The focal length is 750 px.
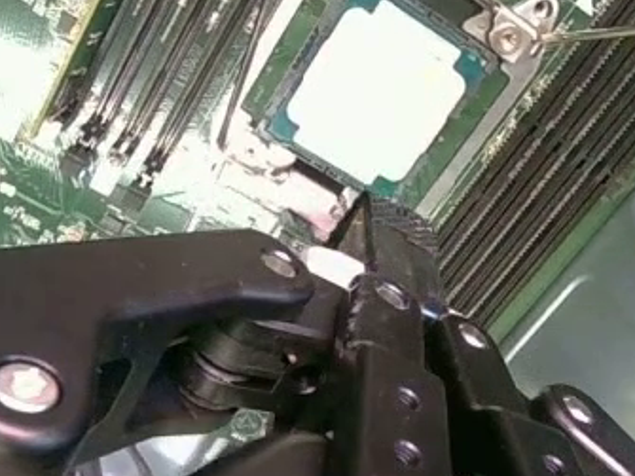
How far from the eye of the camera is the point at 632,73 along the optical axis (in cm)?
23.2

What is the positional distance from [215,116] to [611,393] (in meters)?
0.145

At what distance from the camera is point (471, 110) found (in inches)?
9.33

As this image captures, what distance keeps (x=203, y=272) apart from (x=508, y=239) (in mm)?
169

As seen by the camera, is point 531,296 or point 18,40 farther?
point 531,296

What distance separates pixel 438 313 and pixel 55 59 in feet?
0.501

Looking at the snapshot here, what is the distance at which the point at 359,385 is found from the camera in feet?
0.305

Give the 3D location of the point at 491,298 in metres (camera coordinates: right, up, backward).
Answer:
(0.061, -0.021, -0.263)

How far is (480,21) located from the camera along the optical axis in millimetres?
225

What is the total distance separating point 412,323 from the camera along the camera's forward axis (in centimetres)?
12.2

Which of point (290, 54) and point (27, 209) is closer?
point (290, 54)

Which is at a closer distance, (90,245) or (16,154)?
(90,245)

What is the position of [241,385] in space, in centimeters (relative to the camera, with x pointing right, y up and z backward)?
(-1.1, -2.2, -11.2)

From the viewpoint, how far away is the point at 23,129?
0.239 metres

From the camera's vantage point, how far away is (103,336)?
0.085 meters

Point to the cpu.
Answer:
(376, 91)

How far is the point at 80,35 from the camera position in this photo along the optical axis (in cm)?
19.5
